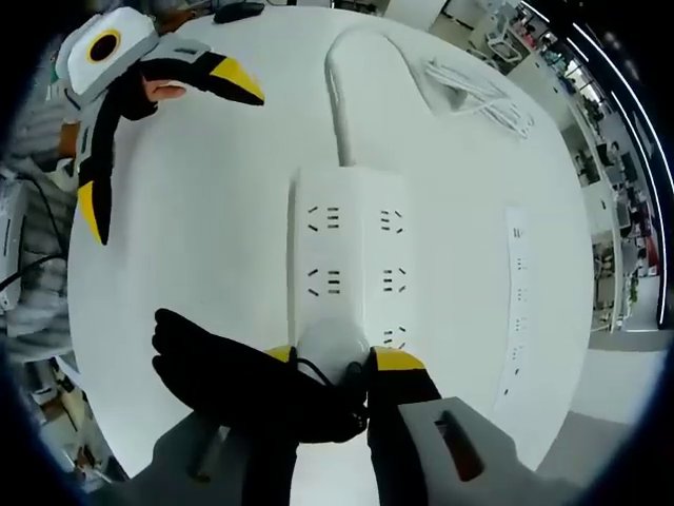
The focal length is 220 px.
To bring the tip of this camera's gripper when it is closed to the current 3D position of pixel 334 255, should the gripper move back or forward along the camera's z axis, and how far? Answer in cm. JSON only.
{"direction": "forward", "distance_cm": 3.6}

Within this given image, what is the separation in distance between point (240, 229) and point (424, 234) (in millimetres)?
170

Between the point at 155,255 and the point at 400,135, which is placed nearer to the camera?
the point at 155,255

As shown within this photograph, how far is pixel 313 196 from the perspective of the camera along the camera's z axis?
0.168 m

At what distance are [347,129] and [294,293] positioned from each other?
0.168 meters

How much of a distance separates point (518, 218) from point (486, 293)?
0.442 feet

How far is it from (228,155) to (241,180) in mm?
33

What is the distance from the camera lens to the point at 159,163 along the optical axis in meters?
0.169

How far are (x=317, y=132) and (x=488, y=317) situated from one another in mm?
276

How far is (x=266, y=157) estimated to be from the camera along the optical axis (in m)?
0.191

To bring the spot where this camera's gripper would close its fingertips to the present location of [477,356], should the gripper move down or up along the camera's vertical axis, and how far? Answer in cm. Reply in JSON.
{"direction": "down", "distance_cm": 6.4}

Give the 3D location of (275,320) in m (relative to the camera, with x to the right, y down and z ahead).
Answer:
(-0.049, 0.055, 0.171)

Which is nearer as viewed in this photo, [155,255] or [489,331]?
[155,255]

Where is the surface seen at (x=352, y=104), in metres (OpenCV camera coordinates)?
(0.019, -0.165, 0.209)

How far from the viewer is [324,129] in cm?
20.1

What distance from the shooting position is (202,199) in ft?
0.579

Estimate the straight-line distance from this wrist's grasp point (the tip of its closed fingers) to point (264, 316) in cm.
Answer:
8.1

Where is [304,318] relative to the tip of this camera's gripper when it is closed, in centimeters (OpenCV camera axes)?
(-3.3, -0.9, 2.5)

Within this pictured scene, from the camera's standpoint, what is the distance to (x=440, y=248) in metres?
0.203

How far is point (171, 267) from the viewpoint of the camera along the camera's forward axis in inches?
6.45

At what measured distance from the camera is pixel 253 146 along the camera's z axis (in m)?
0.189

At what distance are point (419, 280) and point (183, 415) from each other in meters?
0.283

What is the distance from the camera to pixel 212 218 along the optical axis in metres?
0.178

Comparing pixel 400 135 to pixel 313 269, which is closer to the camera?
pixel 313 269

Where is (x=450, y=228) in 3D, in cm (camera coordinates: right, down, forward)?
(11.9, -2.6, 20.8)
